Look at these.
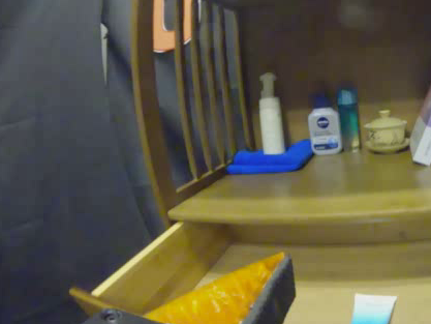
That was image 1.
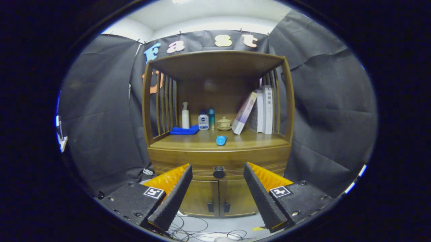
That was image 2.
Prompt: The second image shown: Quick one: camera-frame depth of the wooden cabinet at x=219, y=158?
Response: 0.339 metres

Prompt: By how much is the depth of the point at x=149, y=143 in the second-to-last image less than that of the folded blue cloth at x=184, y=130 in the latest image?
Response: 0.094 metres

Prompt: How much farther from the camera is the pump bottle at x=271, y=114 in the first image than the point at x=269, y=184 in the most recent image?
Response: 0.585 metres

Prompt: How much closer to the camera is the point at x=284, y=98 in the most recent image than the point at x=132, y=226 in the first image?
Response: 0.515 metres

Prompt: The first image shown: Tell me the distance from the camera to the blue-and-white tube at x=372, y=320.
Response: 0.300 metres

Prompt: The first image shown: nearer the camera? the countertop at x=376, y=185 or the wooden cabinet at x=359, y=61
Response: the countertop

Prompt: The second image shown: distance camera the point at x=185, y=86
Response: 0.662 metres

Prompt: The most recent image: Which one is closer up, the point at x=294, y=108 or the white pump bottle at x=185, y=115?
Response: the point at x=294, y=108

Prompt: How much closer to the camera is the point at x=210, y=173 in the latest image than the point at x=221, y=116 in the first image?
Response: 0.331 metres

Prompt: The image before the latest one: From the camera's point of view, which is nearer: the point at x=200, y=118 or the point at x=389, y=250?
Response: the point at x=389, y=250

